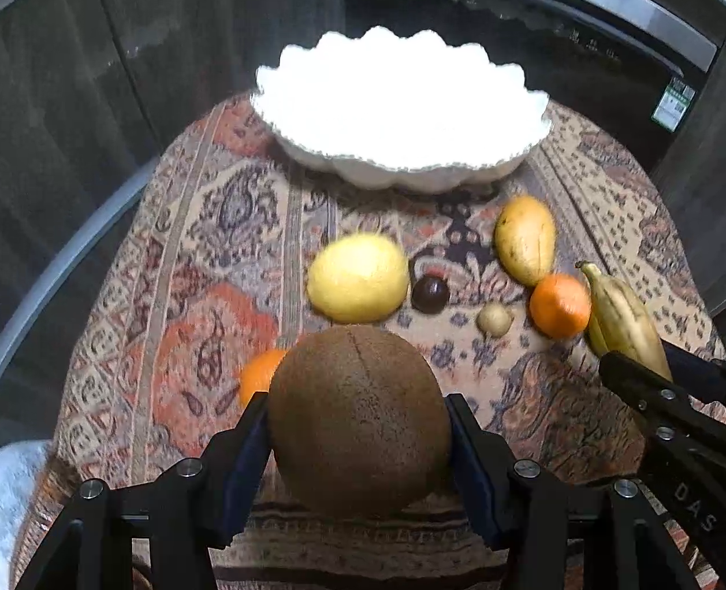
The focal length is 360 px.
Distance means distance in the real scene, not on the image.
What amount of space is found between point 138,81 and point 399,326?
1.395 ft

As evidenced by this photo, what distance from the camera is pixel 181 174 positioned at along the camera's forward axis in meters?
0.315

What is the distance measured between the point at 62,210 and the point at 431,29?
60.4cm

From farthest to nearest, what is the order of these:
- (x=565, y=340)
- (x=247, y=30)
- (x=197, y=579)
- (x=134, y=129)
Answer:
1. (x=247, y=30)
2. (x=134, y=129)
3. (x=565, y=340)
4. (x=197, y=579)

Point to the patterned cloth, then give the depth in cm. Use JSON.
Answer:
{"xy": [171, 333], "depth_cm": 22.7}

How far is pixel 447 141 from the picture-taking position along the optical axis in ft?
1.075

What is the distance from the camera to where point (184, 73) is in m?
0.371

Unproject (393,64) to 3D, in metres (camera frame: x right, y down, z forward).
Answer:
(0.038, -0.280, 0.366)

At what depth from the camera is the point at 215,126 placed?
0.357 meters

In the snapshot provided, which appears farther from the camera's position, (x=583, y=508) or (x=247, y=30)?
(x=247, y=30)

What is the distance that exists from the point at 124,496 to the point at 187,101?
1.671ft

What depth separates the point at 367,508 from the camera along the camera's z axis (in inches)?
3.33

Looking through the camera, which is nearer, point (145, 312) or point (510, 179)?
point (145, 312)

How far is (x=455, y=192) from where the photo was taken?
303 mm

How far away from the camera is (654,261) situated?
269 millimetres

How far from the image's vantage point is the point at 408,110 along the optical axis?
35.7cm

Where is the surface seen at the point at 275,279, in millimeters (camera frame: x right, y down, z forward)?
(-63, -11, 252)

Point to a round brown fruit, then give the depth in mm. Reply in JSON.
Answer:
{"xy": [359, 420], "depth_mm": 87}

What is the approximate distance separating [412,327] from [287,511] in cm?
14.1
